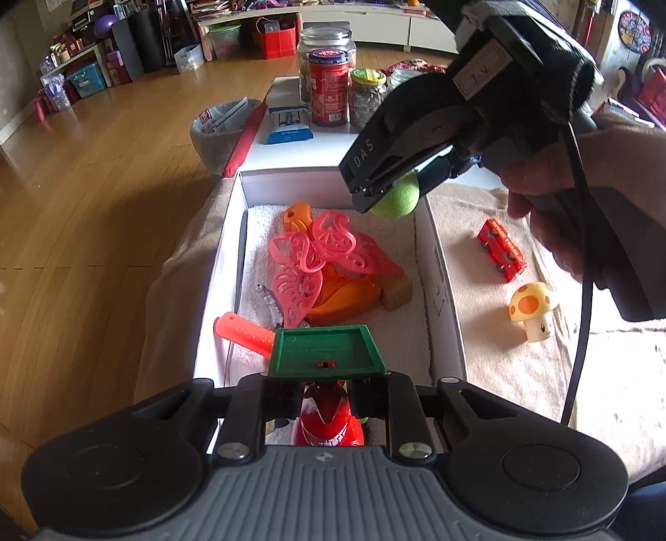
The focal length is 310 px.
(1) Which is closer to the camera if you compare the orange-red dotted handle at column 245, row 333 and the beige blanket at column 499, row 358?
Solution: orange-red dotted handle
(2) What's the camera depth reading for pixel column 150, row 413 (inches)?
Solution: 2.9
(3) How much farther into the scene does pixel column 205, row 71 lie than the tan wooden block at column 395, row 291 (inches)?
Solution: 51.4
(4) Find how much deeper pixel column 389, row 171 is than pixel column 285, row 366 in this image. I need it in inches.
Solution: 2.3
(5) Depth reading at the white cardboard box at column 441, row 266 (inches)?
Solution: 10.1
